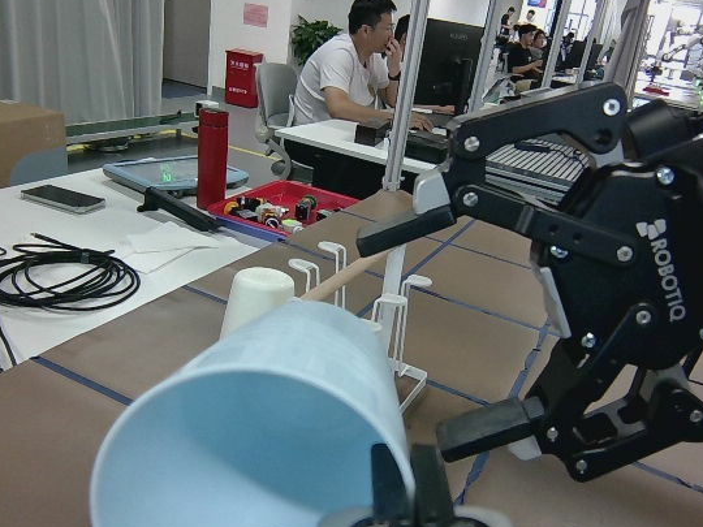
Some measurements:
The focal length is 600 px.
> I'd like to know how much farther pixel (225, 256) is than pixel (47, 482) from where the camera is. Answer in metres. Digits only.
0.643
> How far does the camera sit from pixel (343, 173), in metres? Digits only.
2.230
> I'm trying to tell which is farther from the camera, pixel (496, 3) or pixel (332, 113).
pixel (332, 113)
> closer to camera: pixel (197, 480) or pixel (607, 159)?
pixel (197, 480)
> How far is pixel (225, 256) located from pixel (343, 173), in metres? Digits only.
1.134
